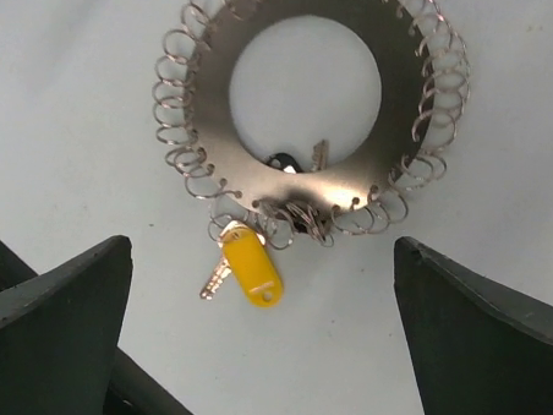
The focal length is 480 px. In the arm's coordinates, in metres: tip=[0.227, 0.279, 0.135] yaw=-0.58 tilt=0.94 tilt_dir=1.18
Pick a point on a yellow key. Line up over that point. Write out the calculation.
Yellow key: pixel (250, 262)
Where the gripper would land: (320, 229)
Offset right in the picture ~ -0.038 m
Offset up in the picture ~ -0.019 m
Picture right, in the arm's axes = (cos(yaw), sin(yaw)) = (cos(-0.58), sin(-0.58)) = (0.836, -0.548)
Picture up, in the arm's axes = (-sin(yaw), cos(yaw)) = (0.548, 0.836)
Move = offset right * picture right + offset up * picture up = -0.038 * (0.836, -0.548) + (-0.019) * (0.548, 0.836) = (-0.042, 0.005) m
Goal = tip + move = (0.227, 0.279) + (-0.042, 0.005) = (0.185, 0.284) m
Distance to move = sqrt((-0.042)**2 + 0.005**2) = 0.042 m
Lined up before the move (within 0.02 m)? 0.042 >= 0.02, so no
